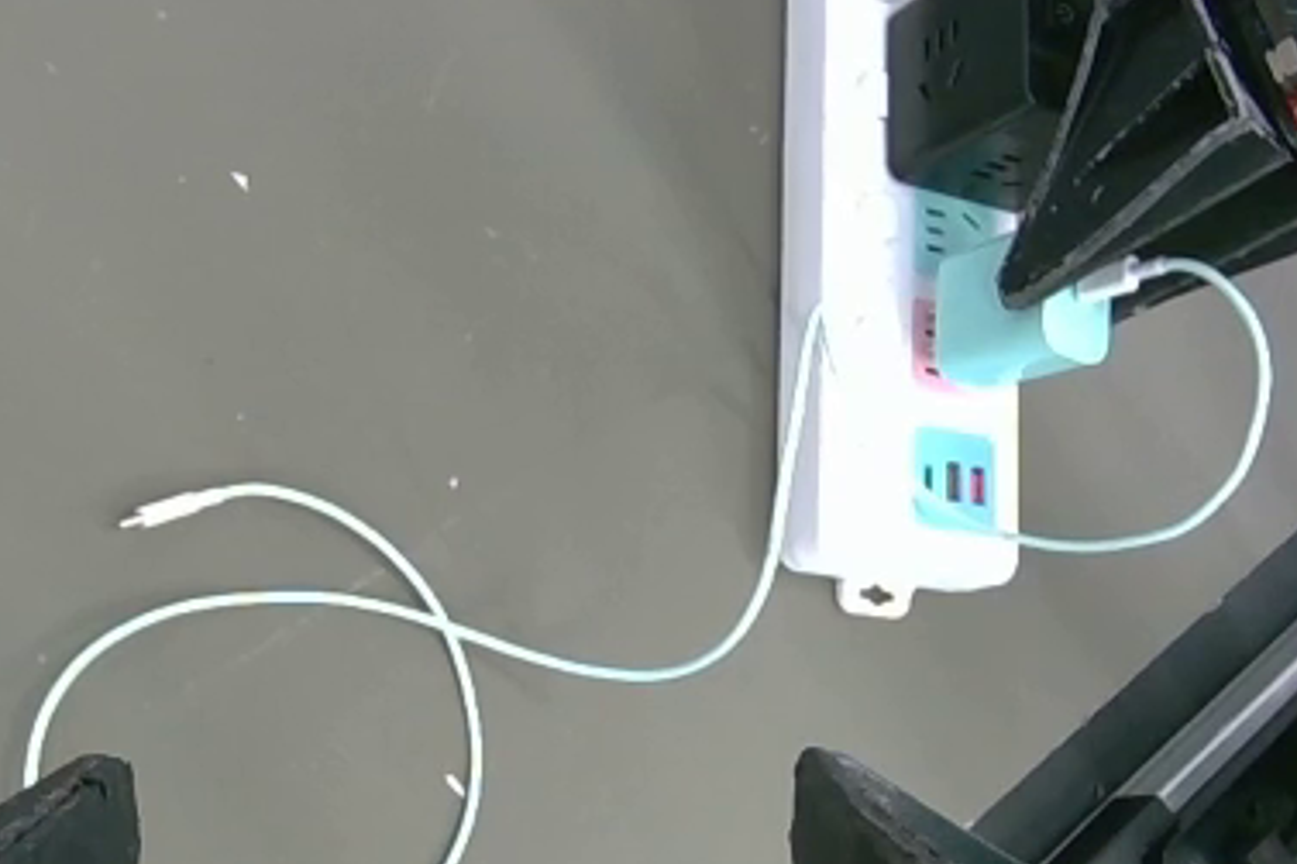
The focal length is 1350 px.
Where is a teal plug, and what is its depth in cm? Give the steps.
Pixel: (995, 345)
Edges: (937, 311), (1109, 311)
Span in the image = 1109 - 937 = 172 px
Real span ≈ 5.2 cm
Distance from the camera = focal length · real span / span in the image = 1350 · 5.2 / 172 = 40.8 cm
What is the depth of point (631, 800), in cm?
41.4
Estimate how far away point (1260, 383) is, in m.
0.517
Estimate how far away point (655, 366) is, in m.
0.432
